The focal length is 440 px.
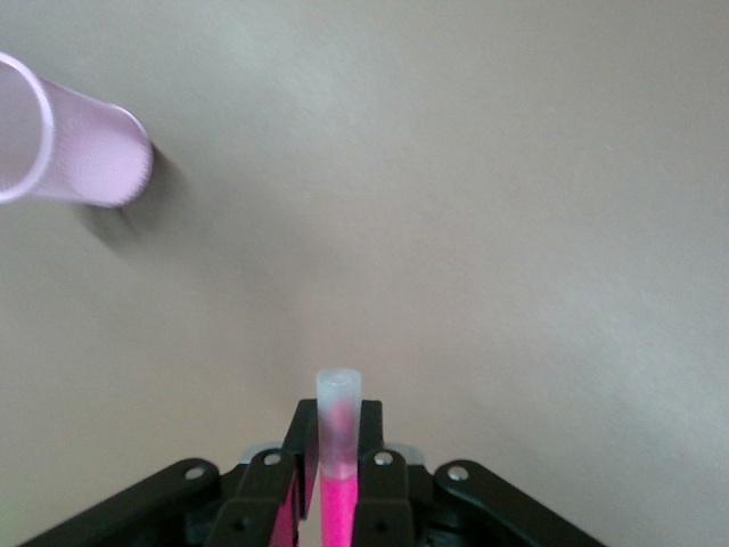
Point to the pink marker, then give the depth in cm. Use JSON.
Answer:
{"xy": [338, 439], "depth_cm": 14.2}

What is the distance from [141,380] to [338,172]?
242mm

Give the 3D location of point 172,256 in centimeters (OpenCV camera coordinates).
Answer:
(-15.9, -1.7, 35.8)

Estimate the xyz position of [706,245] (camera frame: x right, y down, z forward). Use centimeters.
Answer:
(22.9, -2.2, 29.6)

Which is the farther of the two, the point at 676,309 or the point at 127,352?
the point at 127,352

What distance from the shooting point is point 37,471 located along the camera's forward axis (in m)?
0.401

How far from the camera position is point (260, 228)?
1.130 feet

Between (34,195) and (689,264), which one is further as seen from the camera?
(689,264)

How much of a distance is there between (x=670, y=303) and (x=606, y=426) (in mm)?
99

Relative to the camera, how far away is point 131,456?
0.384 meters

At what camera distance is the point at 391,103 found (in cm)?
31.9

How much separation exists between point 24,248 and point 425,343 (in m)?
0.352

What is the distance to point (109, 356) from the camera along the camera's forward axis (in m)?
0.377

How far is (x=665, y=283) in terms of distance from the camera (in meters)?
0.302

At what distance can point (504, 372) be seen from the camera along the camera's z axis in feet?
1.072

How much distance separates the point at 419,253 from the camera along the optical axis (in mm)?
327

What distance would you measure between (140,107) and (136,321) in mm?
175
